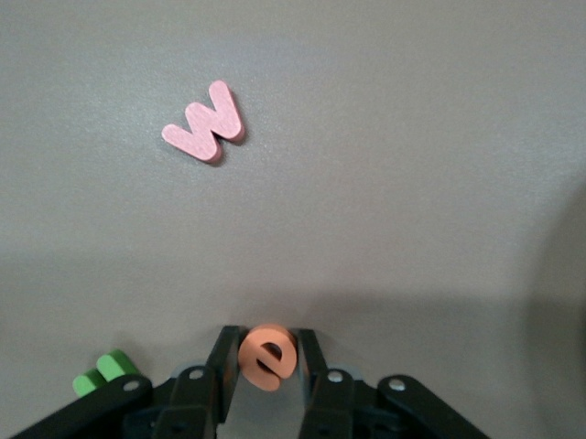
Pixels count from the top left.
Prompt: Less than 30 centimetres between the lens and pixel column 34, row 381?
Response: Yes

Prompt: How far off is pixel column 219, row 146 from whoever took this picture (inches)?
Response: 6.2

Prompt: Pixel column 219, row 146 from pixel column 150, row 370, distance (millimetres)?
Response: 107

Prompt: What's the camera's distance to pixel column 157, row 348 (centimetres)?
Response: 16.1

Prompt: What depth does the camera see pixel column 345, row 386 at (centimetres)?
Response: 11.3

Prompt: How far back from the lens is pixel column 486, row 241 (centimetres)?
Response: 15.2

